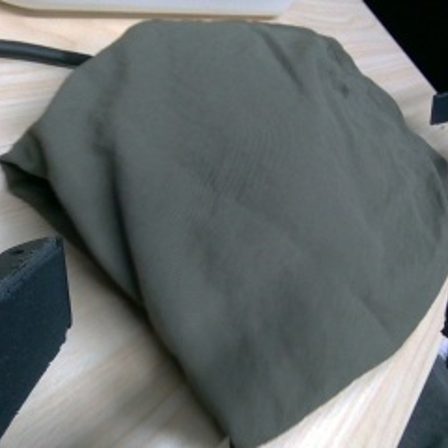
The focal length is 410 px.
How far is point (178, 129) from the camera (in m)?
0.143
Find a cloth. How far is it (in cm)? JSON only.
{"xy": [223, 161], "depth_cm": 14.7}
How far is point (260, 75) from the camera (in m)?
0.176
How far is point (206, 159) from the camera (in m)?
0.143
